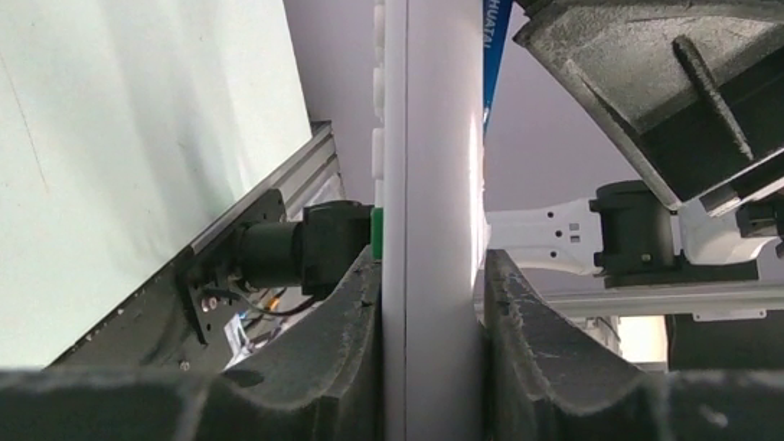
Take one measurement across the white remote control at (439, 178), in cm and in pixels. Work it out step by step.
Actual span ~ 1.7 cm
Edges: (385, 178), (482, 178)
Span in the image = 482 - 385 = 97 px
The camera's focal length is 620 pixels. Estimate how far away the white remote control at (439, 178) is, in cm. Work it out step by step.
Depth = focal length * actual span / span in the image = 620 * 1.7 / 97 = 10.9 cm
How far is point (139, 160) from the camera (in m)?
0.469
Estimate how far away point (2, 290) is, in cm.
34.4
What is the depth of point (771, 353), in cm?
94.4
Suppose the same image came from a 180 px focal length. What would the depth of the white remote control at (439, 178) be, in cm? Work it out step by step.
Depth = focal length * actual span / span in the image = 180 * 1.7 / 97 = 3.2 cm
